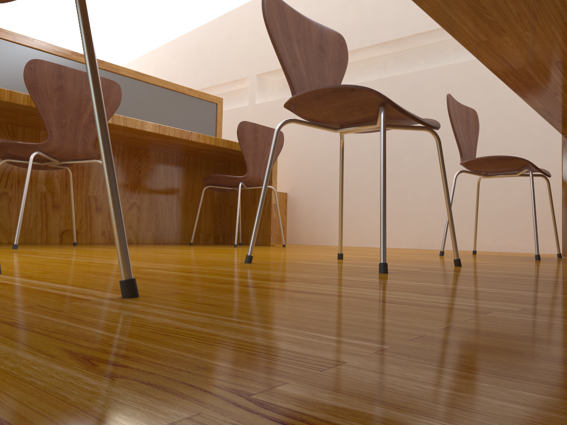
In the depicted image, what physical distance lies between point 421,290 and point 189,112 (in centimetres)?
279

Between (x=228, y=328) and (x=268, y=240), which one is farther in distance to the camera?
(x=268, y=240)

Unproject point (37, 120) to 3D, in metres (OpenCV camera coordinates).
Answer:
(-1.10, -0.41, 2.21)

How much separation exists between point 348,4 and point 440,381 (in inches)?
153

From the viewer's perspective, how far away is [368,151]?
140 inches

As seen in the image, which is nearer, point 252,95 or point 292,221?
point 292,221

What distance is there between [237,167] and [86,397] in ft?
10.3

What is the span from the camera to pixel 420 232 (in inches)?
129

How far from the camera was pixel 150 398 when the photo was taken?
204mm

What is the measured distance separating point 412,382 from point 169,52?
5.31 meters

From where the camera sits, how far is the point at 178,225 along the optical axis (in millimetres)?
3083

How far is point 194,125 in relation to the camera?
10.7 ft

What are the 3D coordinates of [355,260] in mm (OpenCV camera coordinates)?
(208, 140, 1423)

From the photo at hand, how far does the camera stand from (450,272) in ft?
3.35

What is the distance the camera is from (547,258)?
1984mm

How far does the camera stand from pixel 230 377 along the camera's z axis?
0.24m

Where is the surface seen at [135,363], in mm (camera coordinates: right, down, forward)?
(-78, 79, 258)

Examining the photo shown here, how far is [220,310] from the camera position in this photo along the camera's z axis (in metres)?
0.44

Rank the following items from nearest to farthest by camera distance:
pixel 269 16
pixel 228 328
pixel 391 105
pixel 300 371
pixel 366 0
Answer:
pixel 300 371
pixel 228 328
pixel 391 105
pixel 269 16
pixel 366 0

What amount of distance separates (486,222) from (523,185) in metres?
0.30

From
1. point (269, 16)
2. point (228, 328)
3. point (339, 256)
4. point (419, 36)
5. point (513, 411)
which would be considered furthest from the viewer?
point (419, 36)

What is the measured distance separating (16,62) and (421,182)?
96.4 inches
